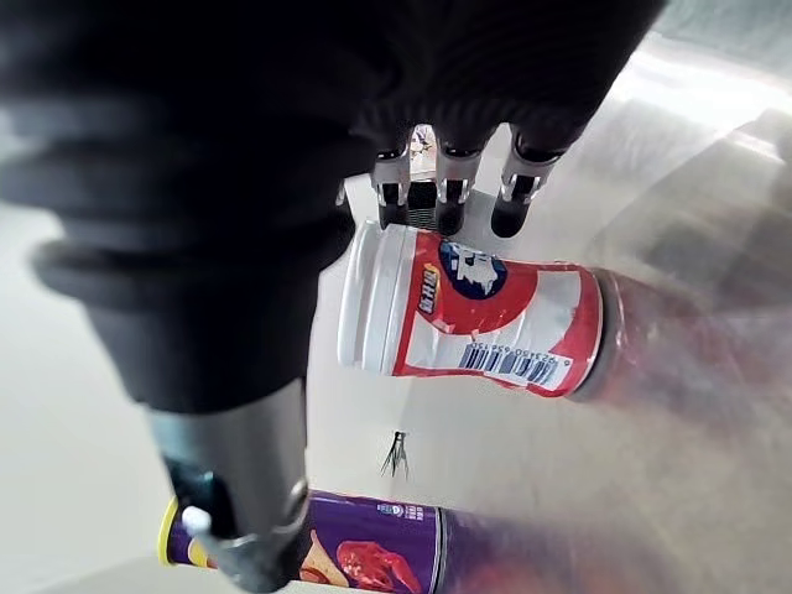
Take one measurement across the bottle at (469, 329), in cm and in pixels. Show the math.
Actual size ~ 5.4 cm
Edge pixels: (461, 374), (483, 254)
Size in pixels = sqrt((483 - 461)**2 + (374 - 254)**2) = 122 px
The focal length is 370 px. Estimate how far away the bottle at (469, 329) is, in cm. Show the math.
Distance from the camera = focal length * actual size / size in pixels = 370 * 5.4 / 122 = 16.4 cm
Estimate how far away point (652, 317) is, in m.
0.142
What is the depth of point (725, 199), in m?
0.121
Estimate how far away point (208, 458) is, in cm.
6.7
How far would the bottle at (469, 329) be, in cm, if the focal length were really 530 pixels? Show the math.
Distance from the camera = focal length * actual size / size in pixels = 530 * 5.4 / 122 = 23.5 cm
